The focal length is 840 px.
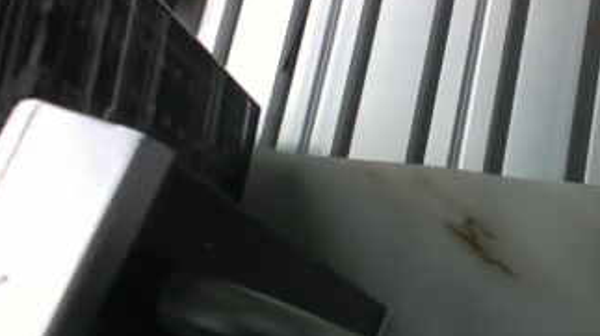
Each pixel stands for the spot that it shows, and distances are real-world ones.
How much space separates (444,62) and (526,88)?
0.148 ft

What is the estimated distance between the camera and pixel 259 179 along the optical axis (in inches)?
17.21

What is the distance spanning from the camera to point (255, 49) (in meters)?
0.465

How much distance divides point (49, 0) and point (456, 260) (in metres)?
0.222

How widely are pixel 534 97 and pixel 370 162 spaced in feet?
0.291

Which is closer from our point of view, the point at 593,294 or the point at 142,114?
the point at 142,114

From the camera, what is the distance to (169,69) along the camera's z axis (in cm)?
33.2

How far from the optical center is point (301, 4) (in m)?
0.466

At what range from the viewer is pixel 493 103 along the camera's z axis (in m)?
0.416

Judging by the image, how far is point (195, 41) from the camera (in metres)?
0.350

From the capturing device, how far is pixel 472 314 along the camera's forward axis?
1.266ft

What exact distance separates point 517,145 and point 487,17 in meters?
0.073

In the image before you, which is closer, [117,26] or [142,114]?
[117,26]

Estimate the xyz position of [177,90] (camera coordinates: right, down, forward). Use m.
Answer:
(-0.048, -0.031, 0.340)

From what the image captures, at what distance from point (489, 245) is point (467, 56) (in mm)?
101

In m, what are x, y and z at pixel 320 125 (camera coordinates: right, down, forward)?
(0.011, -0.022, 0.441)

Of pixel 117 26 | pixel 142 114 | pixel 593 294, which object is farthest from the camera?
pixel 593 294

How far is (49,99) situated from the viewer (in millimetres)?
263

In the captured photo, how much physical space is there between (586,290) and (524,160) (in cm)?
6.9

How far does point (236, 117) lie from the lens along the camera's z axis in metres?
0.397

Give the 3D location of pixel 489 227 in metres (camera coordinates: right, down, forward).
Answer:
(0.091, 0.029, 0.395)

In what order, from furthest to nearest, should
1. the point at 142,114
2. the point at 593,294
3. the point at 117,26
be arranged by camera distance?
the point at 593,294 > the point at 142,114 > the point at 117,26
